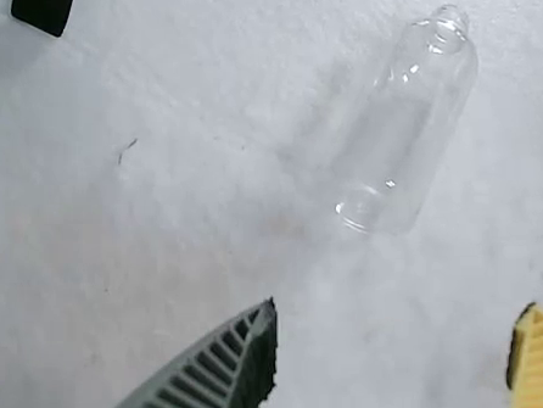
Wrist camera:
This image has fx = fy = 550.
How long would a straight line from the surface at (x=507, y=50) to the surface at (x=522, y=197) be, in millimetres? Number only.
87
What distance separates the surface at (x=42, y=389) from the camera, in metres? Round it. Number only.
0.19
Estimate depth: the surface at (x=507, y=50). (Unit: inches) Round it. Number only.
11
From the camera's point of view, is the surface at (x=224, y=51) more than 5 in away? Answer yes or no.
yes
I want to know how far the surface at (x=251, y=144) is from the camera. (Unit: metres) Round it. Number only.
0.24
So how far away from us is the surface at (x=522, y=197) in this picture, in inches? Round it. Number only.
9
